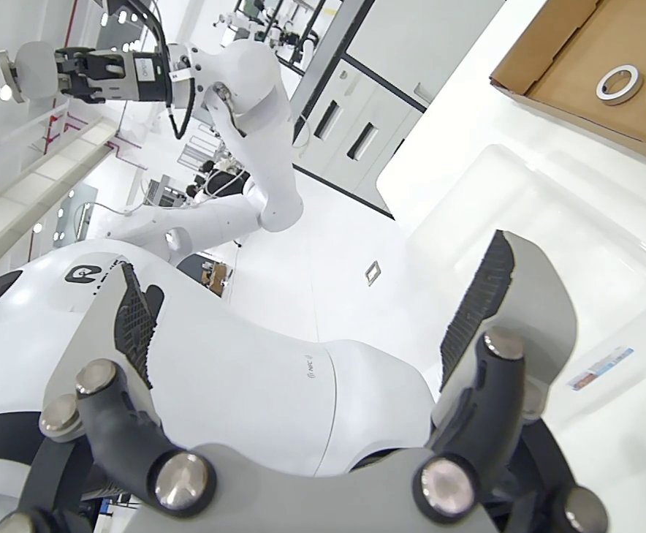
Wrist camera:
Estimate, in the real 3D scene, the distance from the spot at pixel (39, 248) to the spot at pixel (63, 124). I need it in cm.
194
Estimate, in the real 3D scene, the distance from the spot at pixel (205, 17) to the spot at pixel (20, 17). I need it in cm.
207
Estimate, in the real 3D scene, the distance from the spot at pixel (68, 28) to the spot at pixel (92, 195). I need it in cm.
229
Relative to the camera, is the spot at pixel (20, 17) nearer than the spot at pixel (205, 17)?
Yes.
